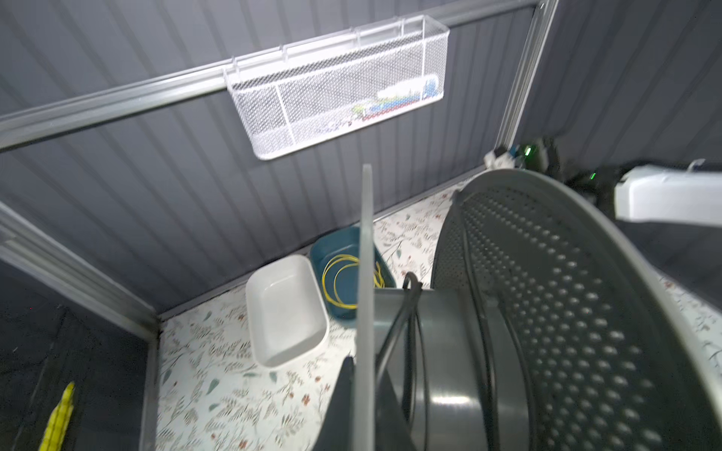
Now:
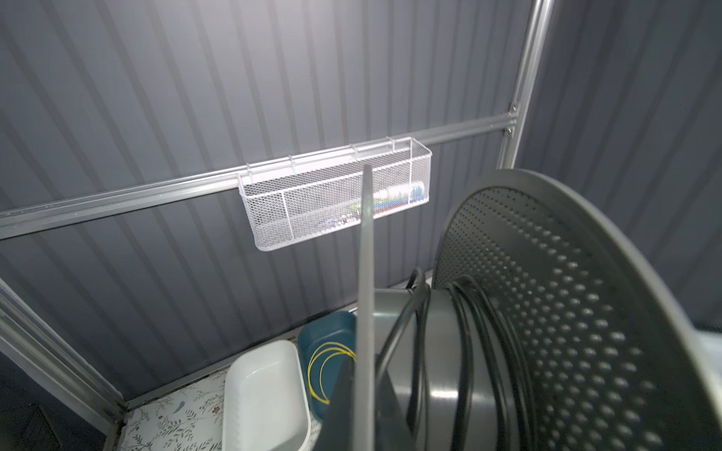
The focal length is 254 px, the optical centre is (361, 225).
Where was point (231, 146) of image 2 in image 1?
[211, 37]
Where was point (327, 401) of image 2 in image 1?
[343, 305]
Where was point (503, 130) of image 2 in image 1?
[534, 6]
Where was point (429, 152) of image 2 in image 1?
[445, 31]
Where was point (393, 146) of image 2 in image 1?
[401, 28]
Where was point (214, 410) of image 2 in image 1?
[240, 317]
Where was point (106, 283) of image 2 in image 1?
[108, 204]
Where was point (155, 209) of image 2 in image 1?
[138, 118]
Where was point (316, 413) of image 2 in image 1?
[333, 314]
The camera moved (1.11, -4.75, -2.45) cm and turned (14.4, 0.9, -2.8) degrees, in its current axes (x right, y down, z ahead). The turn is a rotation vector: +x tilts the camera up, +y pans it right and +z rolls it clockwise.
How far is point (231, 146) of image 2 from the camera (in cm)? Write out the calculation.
Match in image 1: (211, 37)
Lens distortion: small, but non-square pixels can throw off triangulation
Depth ≈ 48.6 cm
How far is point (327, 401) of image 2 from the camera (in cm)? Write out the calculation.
Match in image 1: (343, 305)
Lens distortion: small, but non-square pixels can throw off triangulation
Depth ≈ 57.8 cm
